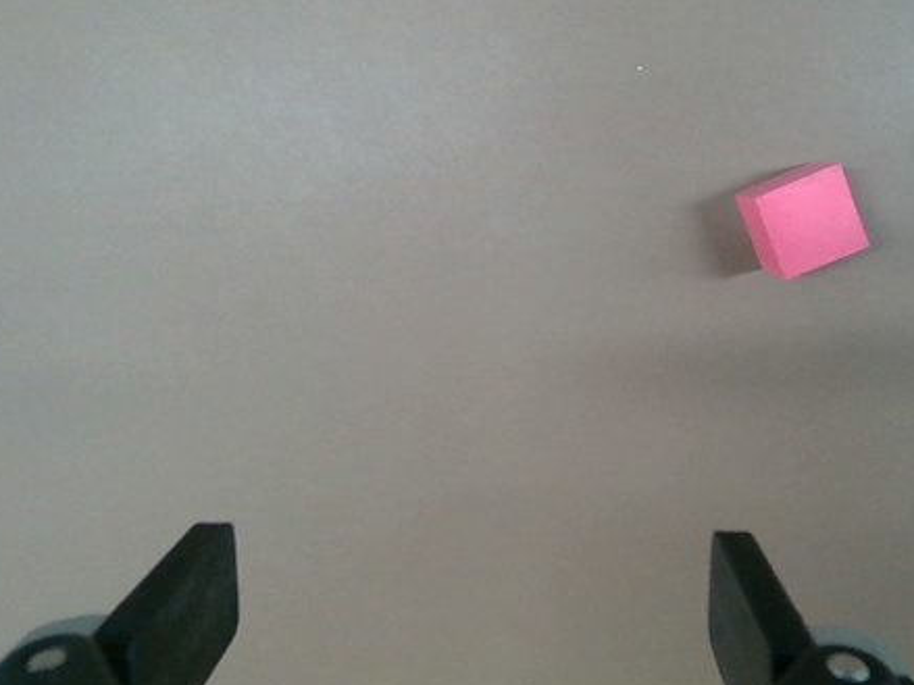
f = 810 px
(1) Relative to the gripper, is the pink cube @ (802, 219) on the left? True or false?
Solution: False
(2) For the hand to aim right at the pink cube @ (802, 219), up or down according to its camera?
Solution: Up, toward the pink cube @ (802, 219).
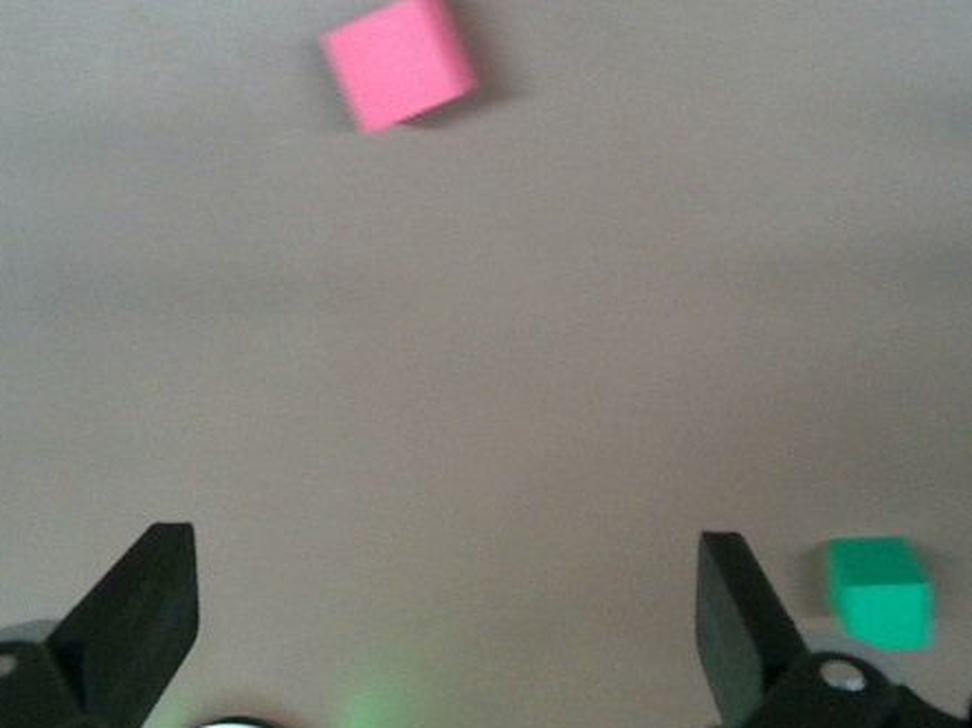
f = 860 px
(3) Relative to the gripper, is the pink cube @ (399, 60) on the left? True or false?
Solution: True
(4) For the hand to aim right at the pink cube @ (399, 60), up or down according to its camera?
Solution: Up, toward the pink cube @ (399, 60).
